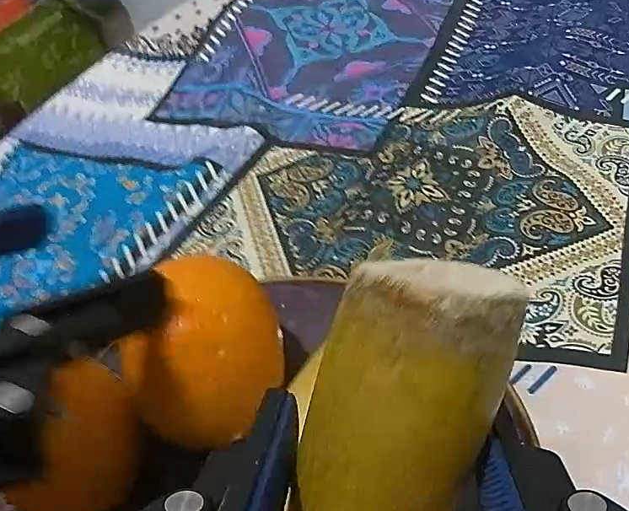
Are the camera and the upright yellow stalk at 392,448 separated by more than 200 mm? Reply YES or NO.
NO
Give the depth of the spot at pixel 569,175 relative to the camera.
Roughly 256 mm from the viewpoint.
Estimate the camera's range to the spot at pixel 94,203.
The spot at pixel 94,203 sits about 347 mm away.
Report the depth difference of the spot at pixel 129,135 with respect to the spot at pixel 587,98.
That's about 105 mm.
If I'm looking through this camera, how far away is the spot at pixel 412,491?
86 mm.
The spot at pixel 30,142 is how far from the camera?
Looks like 429 mm.
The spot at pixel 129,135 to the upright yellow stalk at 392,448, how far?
~370 mm
